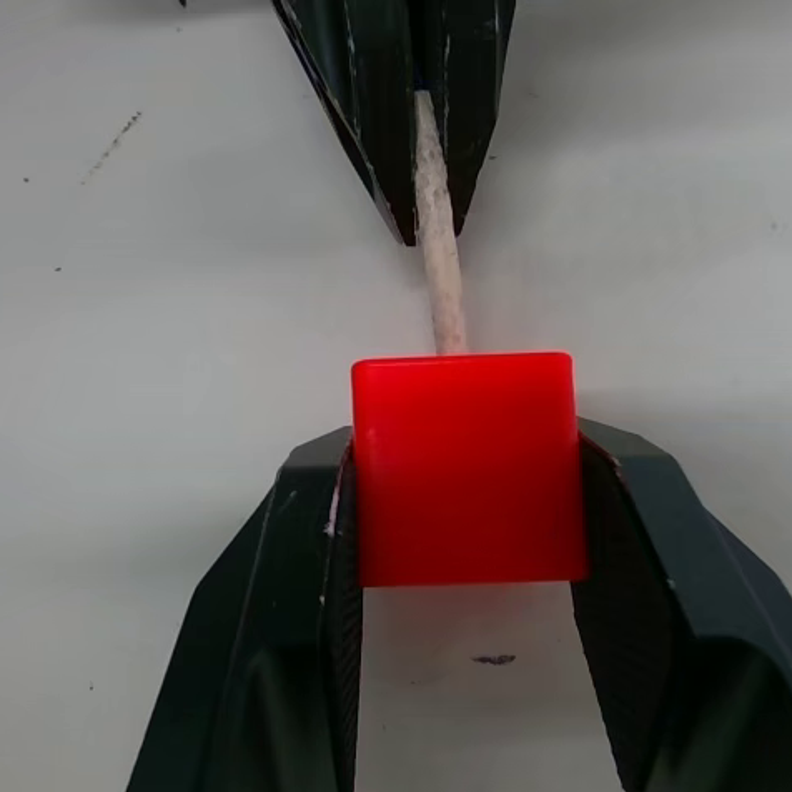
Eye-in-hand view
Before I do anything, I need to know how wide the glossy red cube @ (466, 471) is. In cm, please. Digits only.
2.8
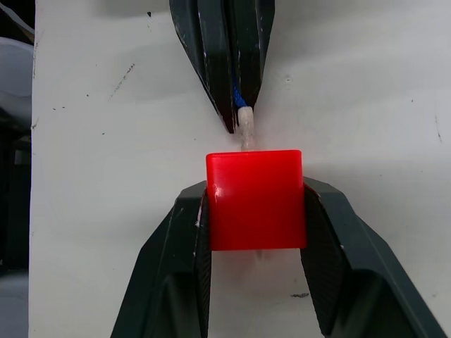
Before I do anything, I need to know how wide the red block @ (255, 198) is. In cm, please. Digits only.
2.8
